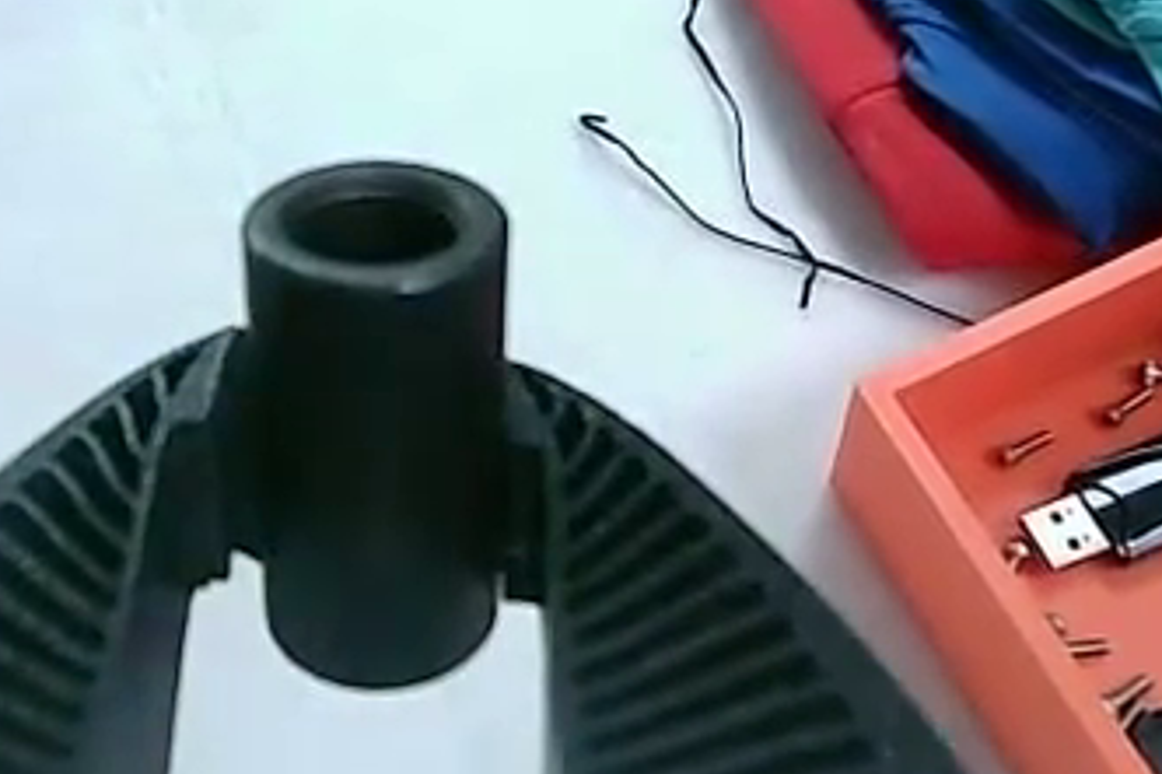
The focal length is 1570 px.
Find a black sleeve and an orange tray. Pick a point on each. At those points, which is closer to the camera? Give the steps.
Black sleeve: at (372, 379), depth ≈ 12.6 cm
Orange tray: at (1041, 379), depth ≈ 32.1 cm
Comparison: 12.6 < 32.1
Answer: black sleeve
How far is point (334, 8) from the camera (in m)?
0.421
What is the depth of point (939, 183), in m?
0.343
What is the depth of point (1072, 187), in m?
0.324
